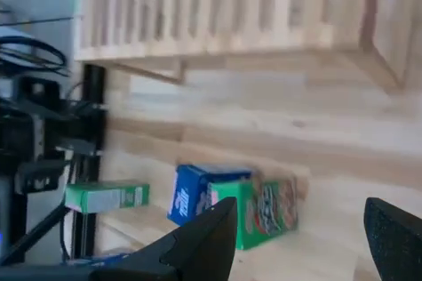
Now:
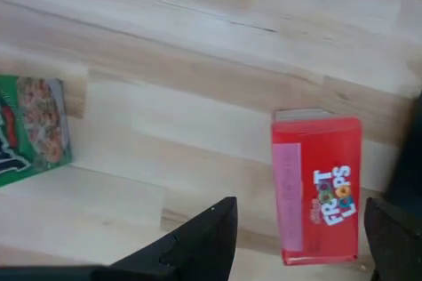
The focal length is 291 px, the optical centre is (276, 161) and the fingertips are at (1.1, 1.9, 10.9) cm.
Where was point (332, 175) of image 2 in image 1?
out of view
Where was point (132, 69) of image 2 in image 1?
[336, 168]
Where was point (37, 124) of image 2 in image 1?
[284, 204]
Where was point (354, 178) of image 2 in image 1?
out of view
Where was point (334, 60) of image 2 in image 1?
out of view
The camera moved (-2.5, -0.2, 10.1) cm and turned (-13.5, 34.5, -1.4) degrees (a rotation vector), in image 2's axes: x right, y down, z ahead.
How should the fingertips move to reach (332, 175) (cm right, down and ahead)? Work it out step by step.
In image 1: out of view, so can't triangulate
Depth by eye ≈ 13.0 cm
Right of the camera = (x - centre x) * depth / focal length = (332 - 276) * 13.0 / 291 = 2.5 cm
Down from the camera = (y - centre y) * depth / focal length = (175 - 161) * 13.0 / 291 = 0.6 cm
From the fingertips = (right, down, depth) - fingertips = (2.5, 0.6, 13.0) - (1.1, 1.9, 10.9) = (1.4, -1.3, 2.1) cm
Is that point where the fingertips would close? no
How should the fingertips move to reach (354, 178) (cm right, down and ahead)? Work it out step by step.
In image 1: out of view, so can't triangulate
Depth by eye ≈ 13.1 cm
Right of the camera = (x - centre x) * depth / focal length = (354 - 276) * 13.1 / 291 = 3.5 cm
Down from the camera = (y - centre y) * depth / focal length = (178 - 161) * 13.1 / 291 = 0.8 cm
From the fingertips = (right, down, depth) - fingertips = (3.5, 0.8, 13.1) - (1.1, 1.9, 10.9) = (2.4, -1.1, 2.2) cm
Is that point where the fingertips would close? no
